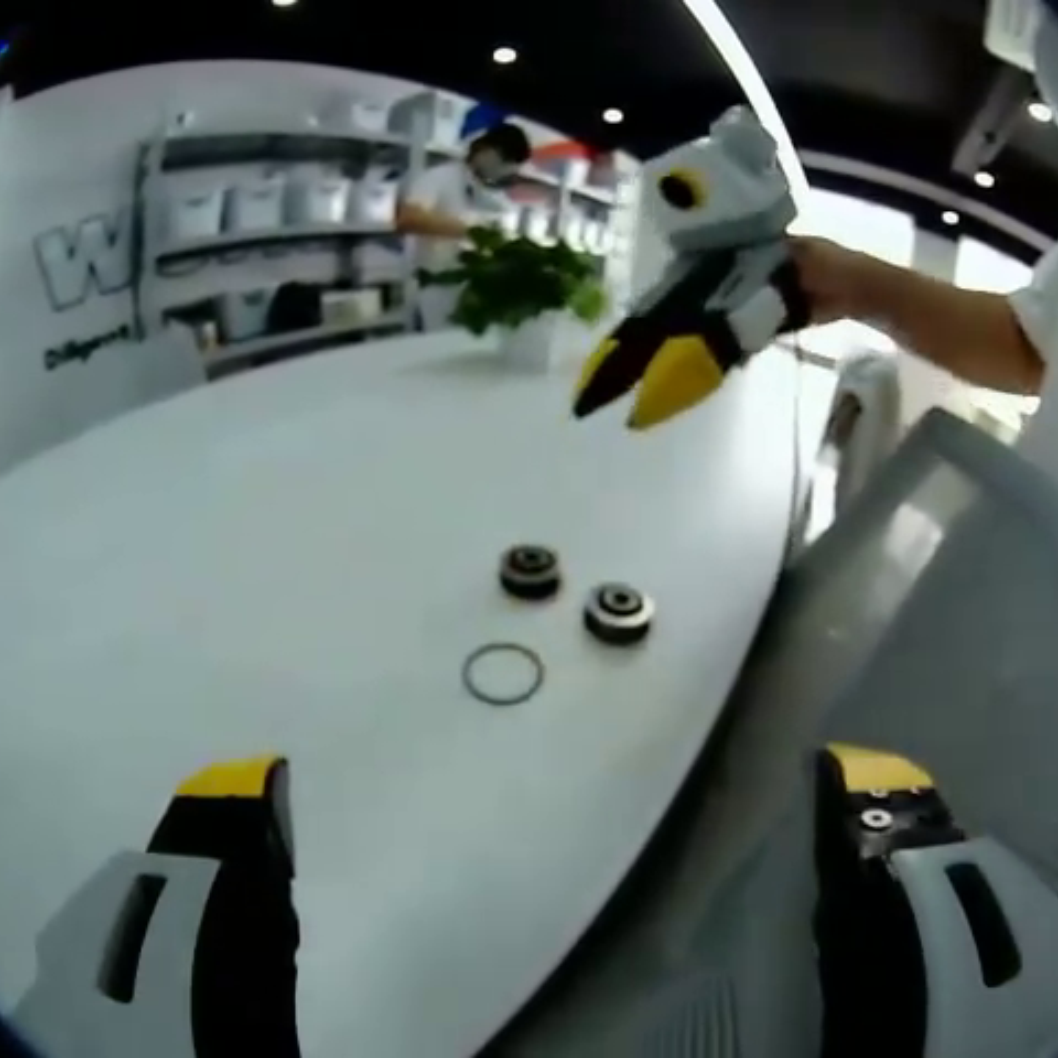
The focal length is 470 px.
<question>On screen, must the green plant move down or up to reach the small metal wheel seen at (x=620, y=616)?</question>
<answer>Down</answer>
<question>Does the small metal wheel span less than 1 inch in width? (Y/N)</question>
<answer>N</answer>
